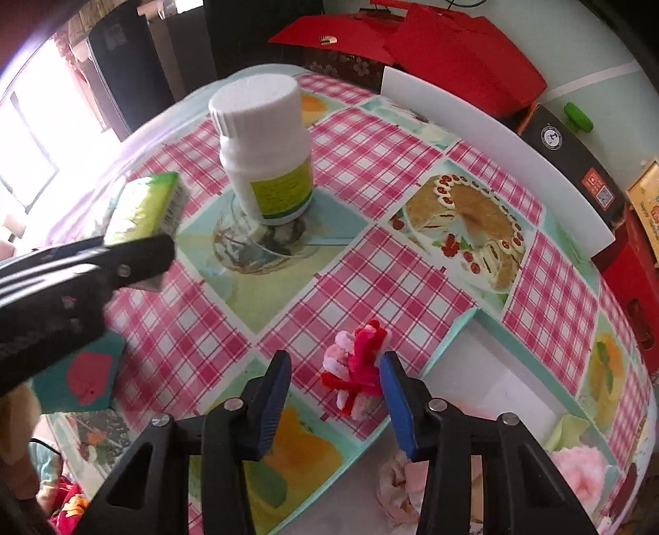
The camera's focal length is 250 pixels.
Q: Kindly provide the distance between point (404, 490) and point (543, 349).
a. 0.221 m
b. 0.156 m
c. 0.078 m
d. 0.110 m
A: b
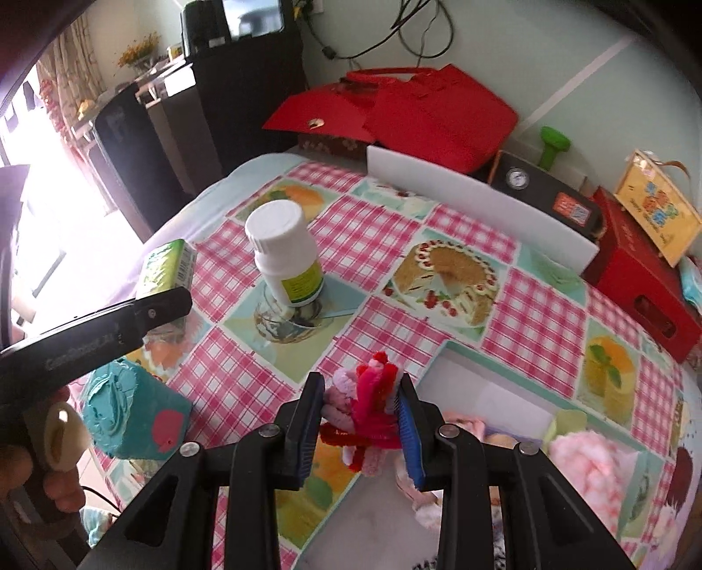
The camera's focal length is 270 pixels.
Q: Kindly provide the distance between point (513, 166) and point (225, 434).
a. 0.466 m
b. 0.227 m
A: a
